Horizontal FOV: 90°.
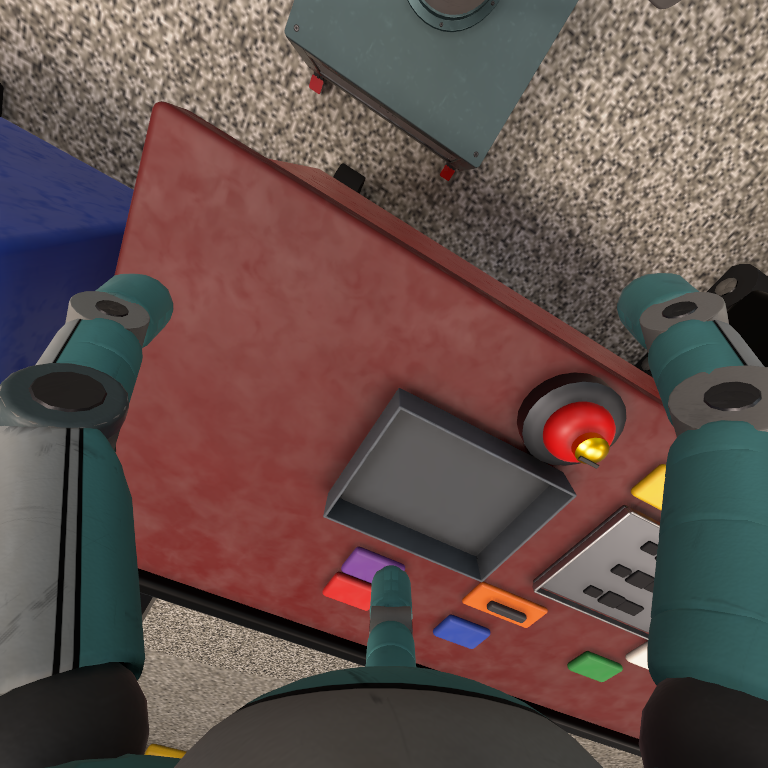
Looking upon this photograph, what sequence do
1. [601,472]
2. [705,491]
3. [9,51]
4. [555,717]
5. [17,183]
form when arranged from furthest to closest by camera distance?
[9,51]
[555,717]
[17,183]
[601,472]
[705,491]

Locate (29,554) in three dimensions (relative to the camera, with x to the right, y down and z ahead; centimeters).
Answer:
(-5.2, 2.5, 5.6)

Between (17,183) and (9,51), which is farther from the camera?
(9,51)

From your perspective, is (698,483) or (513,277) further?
(513,277)

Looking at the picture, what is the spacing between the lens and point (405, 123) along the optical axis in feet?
2.876

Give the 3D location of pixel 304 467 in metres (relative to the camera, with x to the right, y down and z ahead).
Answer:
(-0.109, 0.115, 0.523)

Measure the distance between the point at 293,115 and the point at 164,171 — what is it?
0.866 metres

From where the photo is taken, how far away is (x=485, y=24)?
719mm

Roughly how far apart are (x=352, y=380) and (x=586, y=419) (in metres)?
0.265

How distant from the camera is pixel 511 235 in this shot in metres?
1.170

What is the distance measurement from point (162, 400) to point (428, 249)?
1.752 feet

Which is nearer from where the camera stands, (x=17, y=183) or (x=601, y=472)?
(x=601, y=472)

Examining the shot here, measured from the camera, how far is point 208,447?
20.11 inches

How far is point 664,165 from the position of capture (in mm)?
1075

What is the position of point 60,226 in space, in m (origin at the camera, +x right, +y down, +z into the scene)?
(-0.549, -0.267, 0.645)

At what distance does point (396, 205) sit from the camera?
113.8cm

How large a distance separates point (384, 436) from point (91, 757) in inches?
17.66

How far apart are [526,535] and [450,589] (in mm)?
201

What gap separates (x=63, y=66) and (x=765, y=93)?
1.843 m

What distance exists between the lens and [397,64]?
2.459 feet

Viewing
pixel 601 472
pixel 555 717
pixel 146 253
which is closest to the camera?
pixel 146 253

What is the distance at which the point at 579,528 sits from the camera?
56.6 cm

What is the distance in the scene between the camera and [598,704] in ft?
2.646
